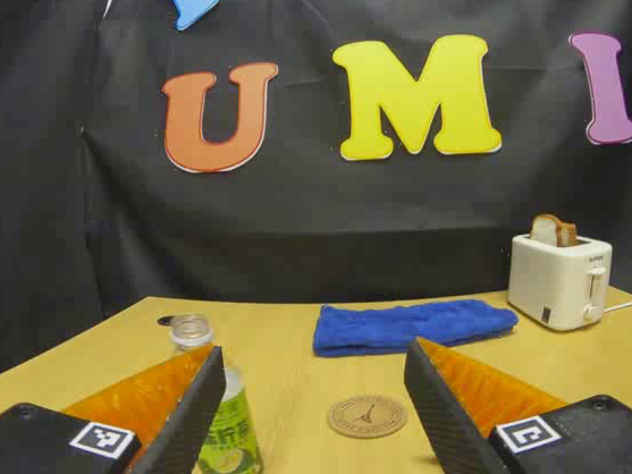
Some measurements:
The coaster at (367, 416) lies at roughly 346 millimeters from the camera.
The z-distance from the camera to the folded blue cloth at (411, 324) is 547 millimeters.
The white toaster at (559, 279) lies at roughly 468 millimeters from the camera.
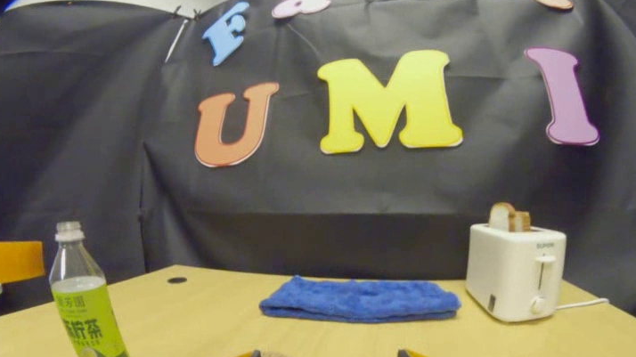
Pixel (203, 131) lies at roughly 933 millimeters from the camera.
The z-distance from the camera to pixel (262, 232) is 762 millimeters.
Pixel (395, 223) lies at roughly 616 millimeters from the camera.
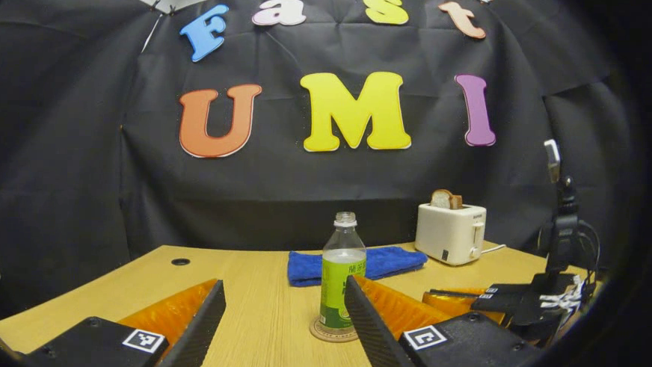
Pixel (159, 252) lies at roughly 528 millimeters from the camera.
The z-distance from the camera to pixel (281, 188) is 658 millimeters.
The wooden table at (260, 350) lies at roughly 224 millimeters from the camera.
